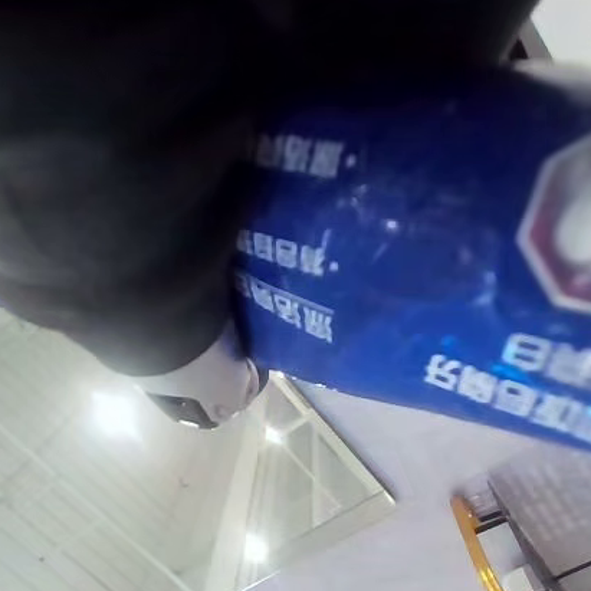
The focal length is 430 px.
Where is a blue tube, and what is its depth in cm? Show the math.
Position in the image: (475, 305)
Opposite edges: (472, 420), (496, 72)
Span in the image = sqrt((496 - 472)^2 + (420 - 72)^2) = 349 px
Real span: about 5.3 cm
Depth = focal length * real span / span in the image = 430 * 5.3 / 349 = 6.5 cm
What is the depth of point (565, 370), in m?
0.061
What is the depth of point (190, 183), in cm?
6.2
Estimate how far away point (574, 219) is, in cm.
5.7
